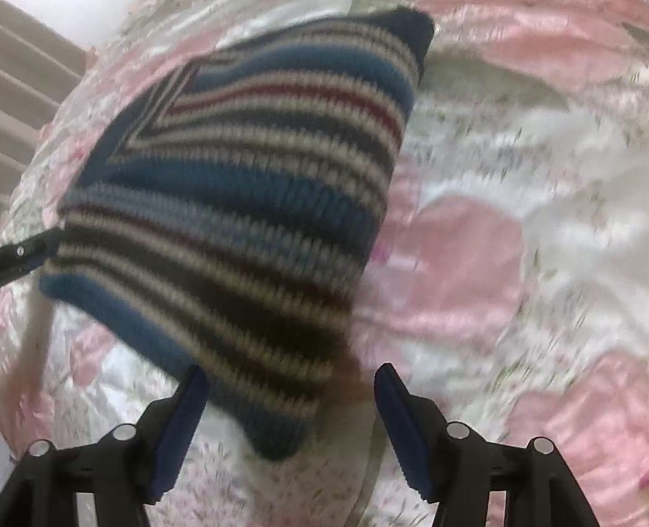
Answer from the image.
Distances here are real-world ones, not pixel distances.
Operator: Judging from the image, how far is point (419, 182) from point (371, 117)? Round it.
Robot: 6 centimetres
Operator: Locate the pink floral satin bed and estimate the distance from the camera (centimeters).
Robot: (548, 246), 14 centimetres
